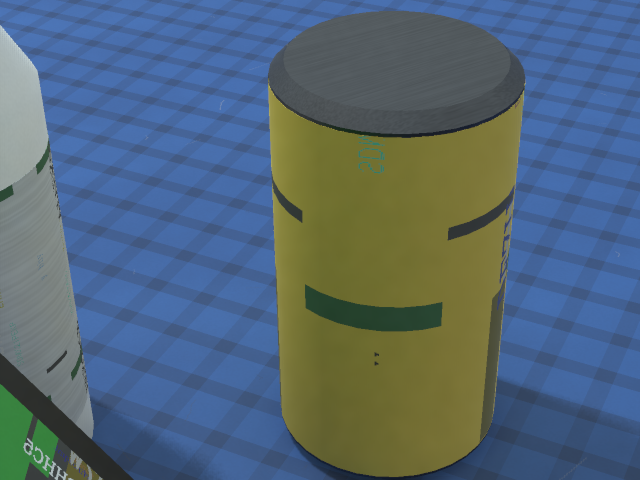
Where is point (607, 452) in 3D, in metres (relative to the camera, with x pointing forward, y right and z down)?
(0.360, 0.086, 0.064)

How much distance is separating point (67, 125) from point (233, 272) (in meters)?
0.138

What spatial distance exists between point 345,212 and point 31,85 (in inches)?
3.33

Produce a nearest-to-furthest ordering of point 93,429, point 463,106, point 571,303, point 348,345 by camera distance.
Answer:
point 463,106 → point 348,345 → point 93,429 → point 571,303

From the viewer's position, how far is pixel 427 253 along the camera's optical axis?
302mm

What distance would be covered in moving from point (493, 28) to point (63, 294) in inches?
13.54

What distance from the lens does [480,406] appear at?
1.137 feet

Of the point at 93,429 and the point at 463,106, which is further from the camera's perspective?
the point at 93,429

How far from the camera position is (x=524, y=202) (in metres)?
0.474

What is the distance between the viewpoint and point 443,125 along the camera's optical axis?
28.3 cm

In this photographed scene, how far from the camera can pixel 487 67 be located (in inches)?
11.84

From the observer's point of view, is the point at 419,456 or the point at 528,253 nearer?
the point at 419,456

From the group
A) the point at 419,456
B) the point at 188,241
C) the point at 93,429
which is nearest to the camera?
the point at 419,456

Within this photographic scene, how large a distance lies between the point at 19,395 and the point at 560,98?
1.102 feet

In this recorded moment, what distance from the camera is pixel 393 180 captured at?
28.9 cm

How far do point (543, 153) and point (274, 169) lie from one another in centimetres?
21.9

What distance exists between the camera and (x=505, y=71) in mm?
299

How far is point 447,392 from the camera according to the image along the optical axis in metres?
0.332

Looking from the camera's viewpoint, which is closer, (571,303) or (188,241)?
(571,303)

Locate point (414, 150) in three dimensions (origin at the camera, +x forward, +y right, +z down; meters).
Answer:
(0.284, 0.022, -0.021)

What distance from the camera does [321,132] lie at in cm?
28.8

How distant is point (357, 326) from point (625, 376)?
116 mm

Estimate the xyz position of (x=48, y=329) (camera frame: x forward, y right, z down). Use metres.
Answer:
(0.326, -0.074, 0.024)
